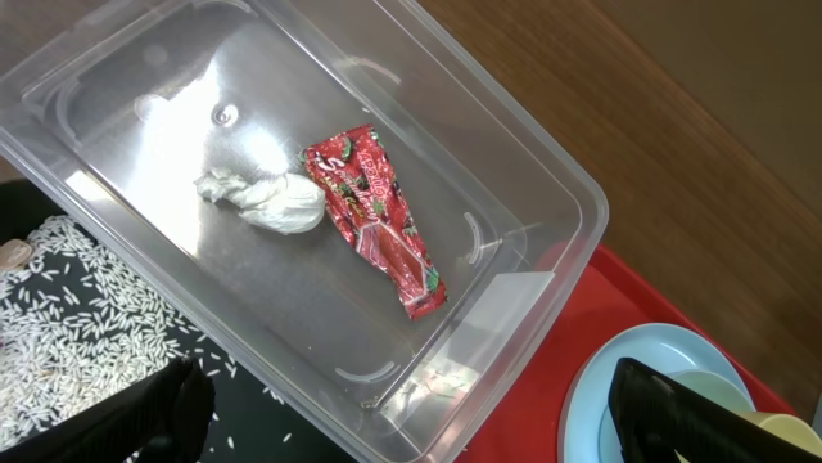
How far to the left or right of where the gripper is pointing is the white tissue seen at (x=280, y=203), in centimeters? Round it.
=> 8 to the left
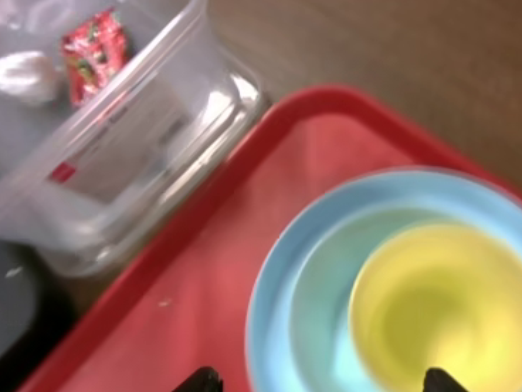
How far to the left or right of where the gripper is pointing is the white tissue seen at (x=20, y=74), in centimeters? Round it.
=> 21 to the left
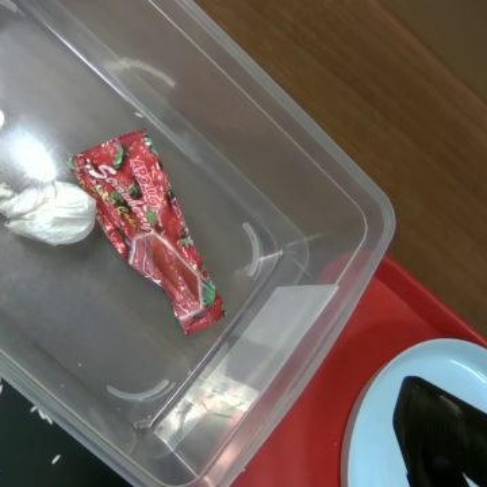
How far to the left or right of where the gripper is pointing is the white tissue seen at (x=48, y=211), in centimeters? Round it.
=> 8 to the left
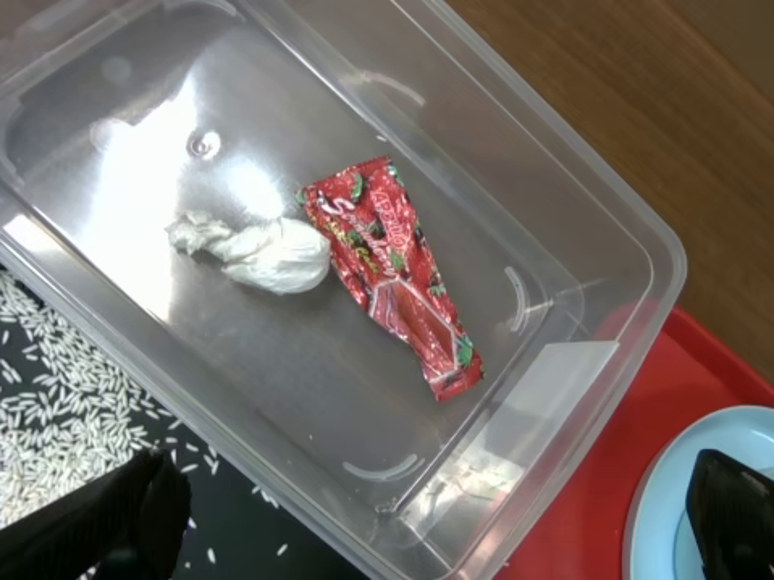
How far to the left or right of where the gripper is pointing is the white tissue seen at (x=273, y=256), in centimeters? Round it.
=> 8 to the left
